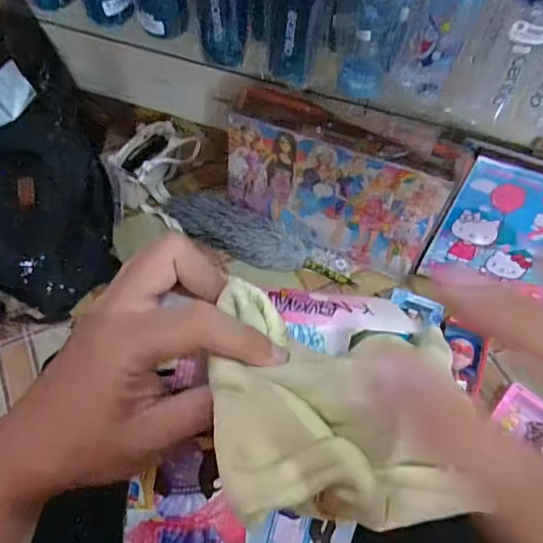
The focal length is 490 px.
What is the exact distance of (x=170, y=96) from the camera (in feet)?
4.023

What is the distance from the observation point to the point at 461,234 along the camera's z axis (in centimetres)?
110.8

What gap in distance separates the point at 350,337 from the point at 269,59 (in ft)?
1.922

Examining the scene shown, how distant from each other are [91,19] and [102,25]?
2.0 cm

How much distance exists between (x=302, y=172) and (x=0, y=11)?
0.744 metres

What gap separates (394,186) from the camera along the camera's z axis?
3.353ft

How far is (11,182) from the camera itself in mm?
1178

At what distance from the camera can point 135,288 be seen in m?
0.212

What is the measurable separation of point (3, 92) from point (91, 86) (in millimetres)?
203

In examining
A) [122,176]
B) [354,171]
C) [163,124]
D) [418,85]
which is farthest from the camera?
[163,124]

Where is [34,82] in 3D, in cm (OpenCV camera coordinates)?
(-56.6, -45.1, 115.6)

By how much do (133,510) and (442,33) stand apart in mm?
636

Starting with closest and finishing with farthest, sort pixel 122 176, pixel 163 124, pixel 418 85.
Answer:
pixel 418 85, pixel 122 176, pixel 163 124

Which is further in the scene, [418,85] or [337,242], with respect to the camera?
[337,242]

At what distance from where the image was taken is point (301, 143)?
1024 millimetres

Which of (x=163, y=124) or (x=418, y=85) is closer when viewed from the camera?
(x=418, y=85)

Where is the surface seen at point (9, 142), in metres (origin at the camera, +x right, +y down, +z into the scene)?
(-0.623, -0.307, 1.150)

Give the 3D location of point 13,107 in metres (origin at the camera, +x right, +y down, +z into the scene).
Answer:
(-0.601, -0.383, 1.129)

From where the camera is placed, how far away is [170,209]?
1.293 metres

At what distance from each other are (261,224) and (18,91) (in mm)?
645

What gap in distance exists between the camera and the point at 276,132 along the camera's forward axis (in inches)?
40.30

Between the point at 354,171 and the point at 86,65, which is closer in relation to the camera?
the point at 354,171

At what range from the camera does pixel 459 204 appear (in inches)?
41.77
